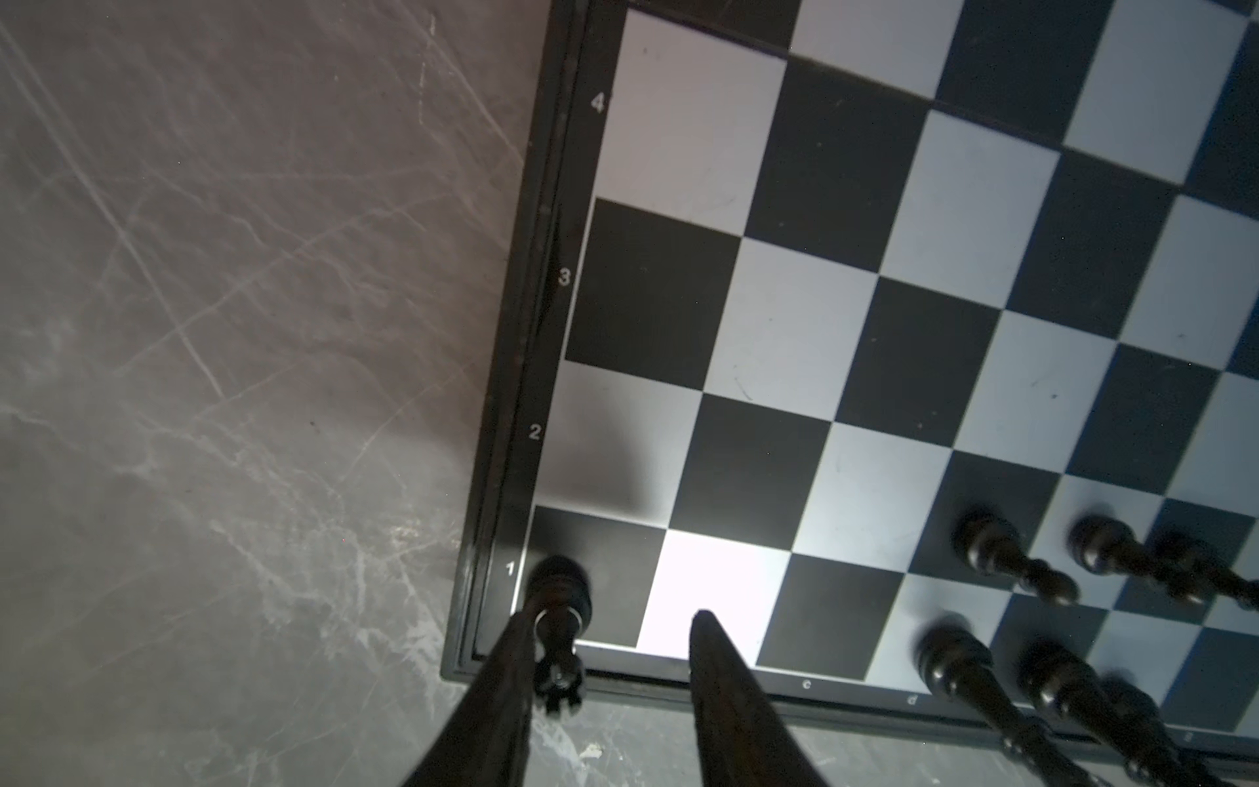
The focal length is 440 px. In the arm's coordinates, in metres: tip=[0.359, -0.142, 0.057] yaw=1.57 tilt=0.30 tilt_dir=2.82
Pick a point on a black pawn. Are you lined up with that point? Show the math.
Black pawn: at (985, 539)
Where the gripper would land: (601, 572)
Gap right in the picture ≈ 0.104 m
Gap up in the picture ≈ 0.008 m
Picture right, in the arm's axes = (cos(yaw), sin(yaw)) = (cos(1.57), sin(1.57)) = (0.001, 1.000)
Picture up, in the arm's axes = (-sin(yaw), cos(yaw)) = (-1.000, 0.001)
Move = gap right × picture right + gap up × picture up = 0.104 × (0.001, 1.000) + 0.008 × (-1.000, 0.001) = (-0.008, 0.104) m
Goal = tip + move = (0.359, -0.142) + (-0.008, 0.104) = (0.351, -0.038) m
Distance to move = √((-0.008)² + 0.104²) = 0.104 m
Lined up (within 0.02 m)? 0.104 ≥ 0.02, so no
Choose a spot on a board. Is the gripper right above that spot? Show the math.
Board: at (880, 290)
Where the gripper would land: (601, 572)
Gap right in the picture ≈ 0.070 m
Gap up in the picture ≈ 0.069 m
Picture right, in the arm's axes = (cos(yaw), sin(yaw)) = (cos(1.57), sin(1.57)) = (0.001, 1.000)
Picture up, in the arm's axes = (-sin(yaw), cos(yaw)) = (-1.000, 0.001)
Move = gap right × picture right + gap up × picture up = 0.070 × (0.001, 1.000) + 0.069 × (-1.000, 0.001) = (-0.069, 0.070) m
Goal = tip + move = (0.359, -0.142) + (-0.069, 0.070) = (0.290, -0.072) m
Distance to move = √((-0.069)² + 0.070²) = 0.098 m
Lined up (within 0.02 m)? 0.098 ≥ 0.02, so no
